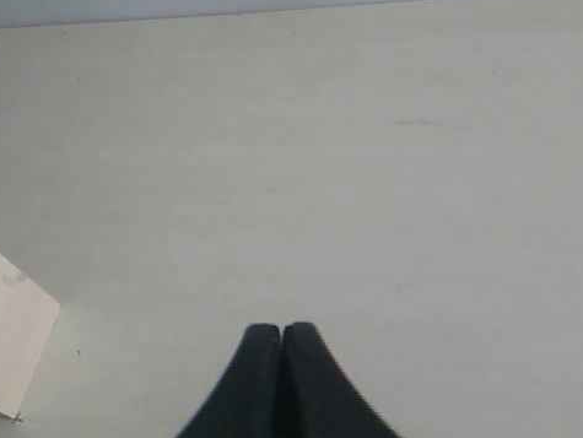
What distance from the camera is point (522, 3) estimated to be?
51.6cm

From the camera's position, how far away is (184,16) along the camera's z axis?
0.590 m

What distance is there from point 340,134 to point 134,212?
173mm

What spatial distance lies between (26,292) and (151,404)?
11.0 cm

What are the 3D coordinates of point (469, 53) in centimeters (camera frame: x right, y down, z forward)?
(14.5, -13.5, 49.7)

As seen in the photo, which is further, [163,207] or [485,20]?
[485,20]

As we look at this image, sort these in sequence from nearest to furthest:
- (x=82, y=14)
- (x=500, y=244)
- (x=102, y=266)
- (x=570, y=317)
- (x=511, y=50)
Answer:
(x=570, y=317), (x=500, y=244), (x=102, y=266), (x=511, y=50), (x=82, y=14)

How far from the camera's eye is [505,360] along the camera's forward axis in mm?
363

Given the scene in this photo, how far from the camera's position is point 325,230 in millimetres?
431

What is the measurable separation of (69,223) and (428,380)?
29.5cm

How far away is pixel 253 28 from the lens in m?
0.562

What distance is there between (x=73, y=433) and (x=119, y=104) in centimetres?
28.4

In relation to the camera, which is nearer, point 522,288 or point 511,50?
point 522,288

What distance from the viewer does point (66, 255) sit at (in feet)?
1.510

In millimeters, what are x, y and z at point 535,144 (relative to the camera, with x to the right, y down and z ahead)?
(174, -54, 439)

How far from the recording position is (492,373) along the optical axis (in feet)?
1.181

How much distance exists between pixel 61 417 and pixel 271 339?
1.103ft

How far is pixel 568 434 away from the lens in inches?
13.26

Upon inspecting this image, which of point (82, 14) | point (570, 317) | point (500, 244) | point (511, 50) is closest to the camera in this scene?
point (570, 317)

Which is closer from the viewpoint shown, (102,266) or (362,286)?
(362,286)

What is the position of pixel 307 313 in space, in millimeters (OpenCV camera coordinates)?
(10, 62, 400)

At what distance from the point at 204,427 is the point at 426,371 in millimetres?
308

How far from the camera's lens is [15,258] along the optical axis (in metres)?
0.467
